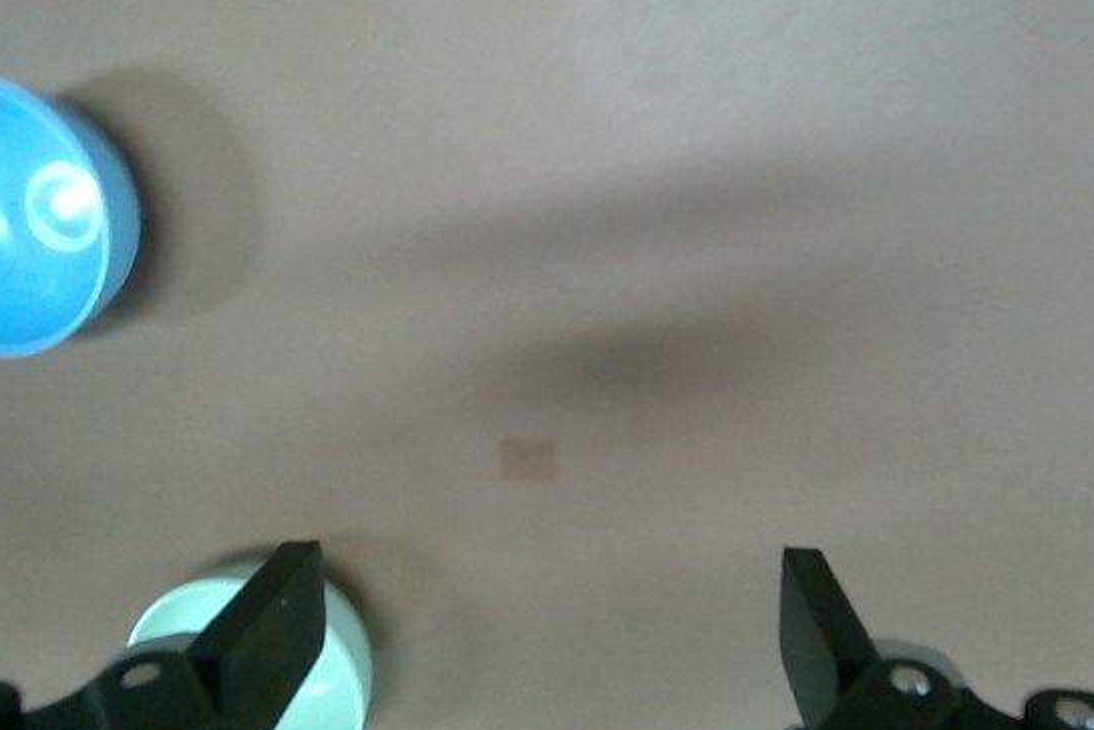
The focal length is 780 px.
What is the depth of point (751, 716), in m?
0.442
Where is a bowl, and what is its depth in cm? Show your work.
Location: (49, 190)
Edges: (51, 101), (51, 346)
Size in the image = 346 - 101 = 245 px
Actual size ≈ 11.5 cm
Distance = focal length * actual size / size in the image = 780 * 11.5 / 245 = 36.6 cm
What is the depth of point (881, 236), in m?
0.381
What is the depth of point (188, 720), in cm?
9.5
